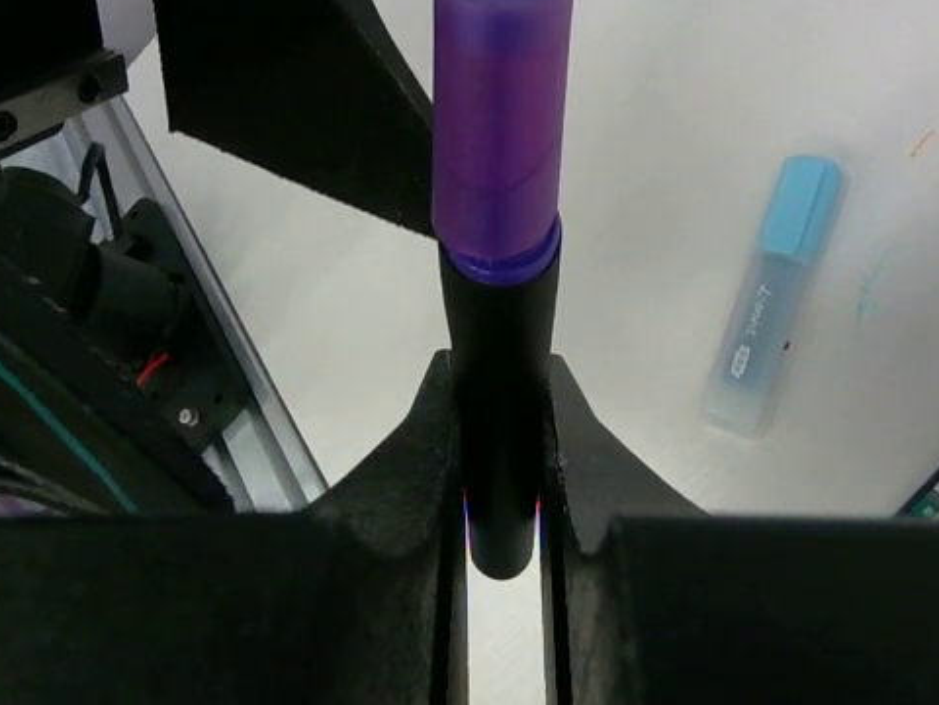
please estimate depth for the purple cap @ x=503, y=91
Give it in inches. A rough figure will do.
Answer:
Approximately 3 in
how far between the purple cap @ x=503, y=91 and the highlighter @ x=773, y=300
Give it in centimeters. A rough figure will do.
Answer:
Approximately 25 cm
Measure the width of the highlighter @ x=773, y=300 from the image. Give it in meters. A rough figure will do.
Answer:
Approximately 0.02 m
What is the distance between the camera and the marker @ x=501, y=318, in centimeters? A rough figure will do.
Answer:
Approximately 10 cm
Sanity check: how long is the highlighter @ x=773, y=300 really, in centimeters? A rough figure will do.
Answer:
Approximately 12 cm
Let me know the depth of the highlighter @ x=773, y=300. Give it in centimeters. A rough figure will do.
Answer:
Approximately 30 cm
